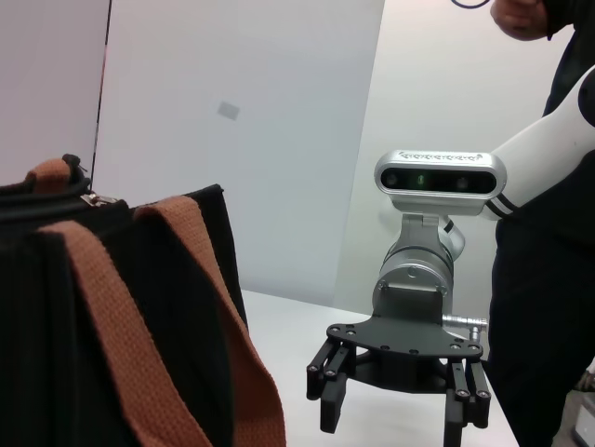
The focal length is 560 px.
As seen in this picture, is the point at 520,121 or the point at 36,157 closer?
the point at 36,157

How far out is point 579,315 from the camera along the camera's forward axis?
83.2 centimetres

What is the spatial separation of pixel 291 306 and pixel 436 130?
1.026 m

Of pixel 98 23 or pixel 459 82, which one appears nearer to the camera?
pixel 98 23

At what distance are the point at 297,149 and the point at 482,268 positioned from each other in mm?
1182

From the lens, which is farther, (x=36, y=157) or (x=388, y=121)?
(x=388, y=121)

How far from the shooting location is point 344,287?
1892 mm

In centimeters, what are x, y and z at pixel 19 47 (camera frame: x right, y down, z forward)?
(-32.8, -21.6, 69.0)

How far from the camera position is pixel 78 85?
827 mm

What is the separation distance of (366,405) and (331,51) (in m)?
0.520

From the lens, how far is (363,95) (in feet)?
2.779

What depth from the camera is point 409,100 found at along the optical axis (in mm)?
1676

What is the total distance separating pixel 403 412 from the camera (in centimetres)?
54.0

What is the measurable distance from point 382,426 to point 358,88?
1.677 ft

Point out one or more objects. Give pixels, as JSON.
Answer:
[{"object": "bag", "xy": [112, 318]}]

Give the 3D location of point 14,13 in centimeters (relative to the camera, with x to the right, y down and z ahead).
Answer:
(-32.4, -24.9, 66.8)

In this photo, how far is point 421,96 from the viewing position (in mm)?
1671

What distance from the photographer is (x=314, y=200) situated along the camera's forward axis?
0.881 m
